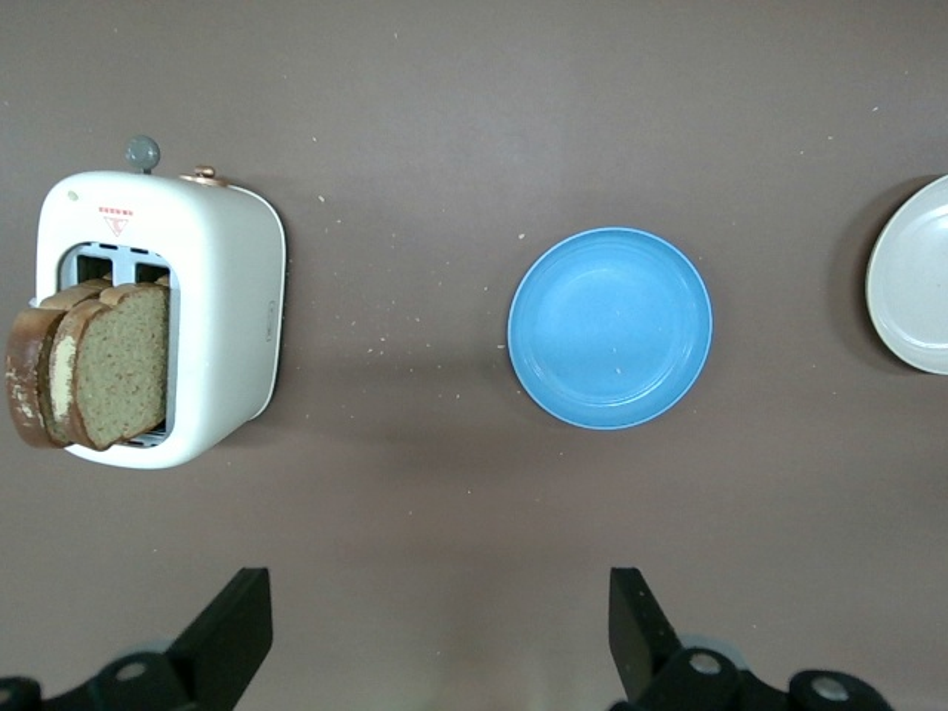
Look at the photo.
What planar nudge makes the fingers point straight at the blue plate at x=611, y=310?
1. left 5.5 in, up 3.0 in
2. left 5.5 in, down 3.0 in
3. right 5.5 in, up 3.0 in
4. right 5.5 in, down 3.0 in
Answer: 3.
sideways and vertical correction to aim the gripper at the toaster at x=199, y=230?
1. left 7.4 in, down 5.3 in
2. right 7.4 in, up 5.3 in
3. right 7.4 in, down 5.3 in
4. left 7.4 in, up 5.3 in
Answer: 4.
fingers to the slice at x=110, y=347 how far
1. 36.4 in
2. 12.8 in
3. 21.6 in
Answer: 2.
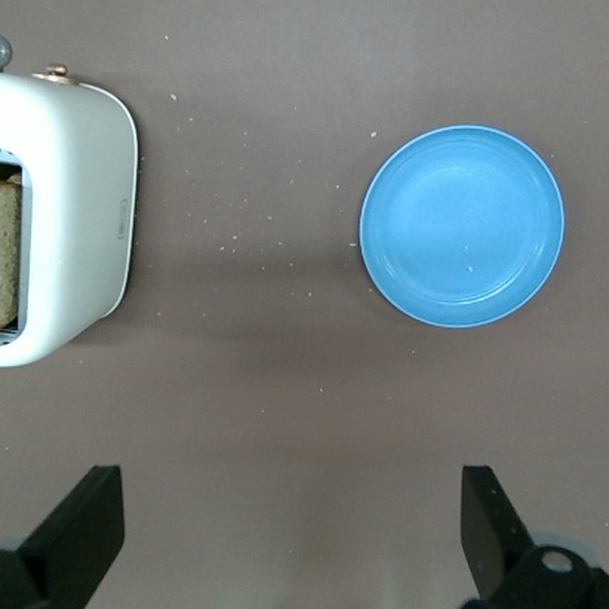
What planar nudge makes the fingers point straight at the toaster at x=51, y=128?
1. left 7.4 in, down 5.3 in
2. right 7.4 in, up 5.3 in
3. right 7.4 in, down 5.3 in
4. left 7.4 in, up 5.3 in
Answer: 4.
sideways and vertical correction to aim the gripper at the blue plate at x=463, y=208?
1. left 5.5 in, down 3.0 in
2. right 5.5 in, up 3.0 in
3. left 5.5 in, up 3.0 in
4. right 5.5 in, down 3.0 in
Answer: 2.
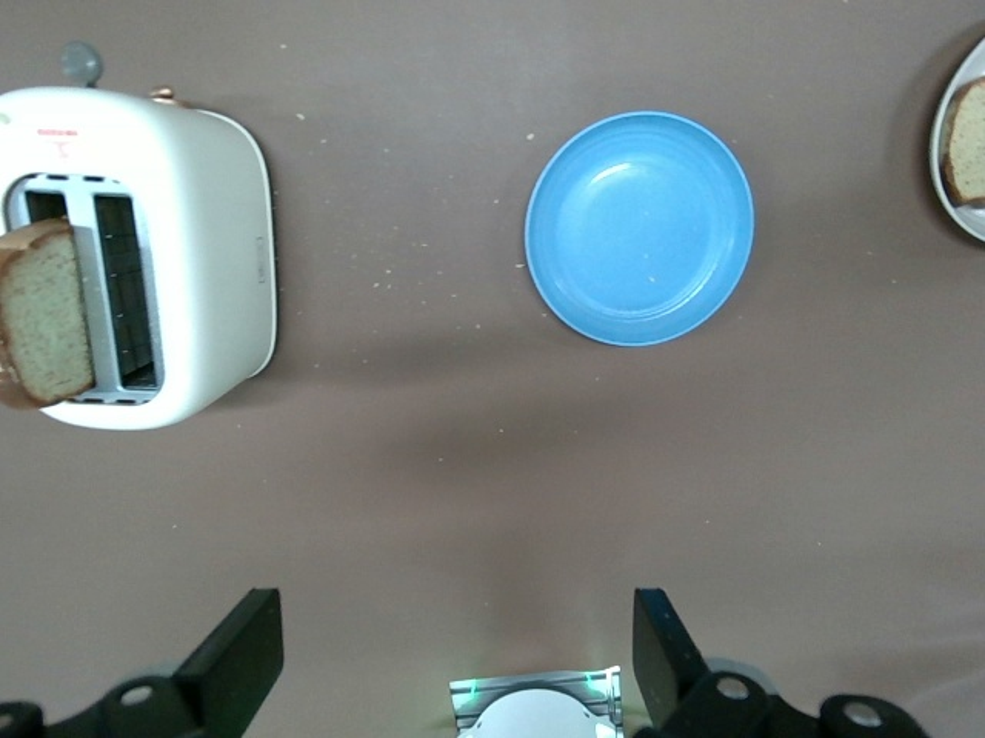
What planar nudge makes the fingers point straight at the blue plate at x=641, y=206?
1. right 5.4 in, up 7.1 in
2. left 5.4 in, up 7.1 in
3. left 5.4 in, down 7.1 in
4. right 5.4 in, down 7.1 in
Answer: 1.
sideways and vertical correction to aim the gripper at the slice at x=46, y=354?
1. left 10.4 in, up 2.3 in
2. left 10.4 in, down 2.3 in
3. right 10.4 in, down 2.3 in
4. right 10.4 in, up 2.3 in
Answer: 1.
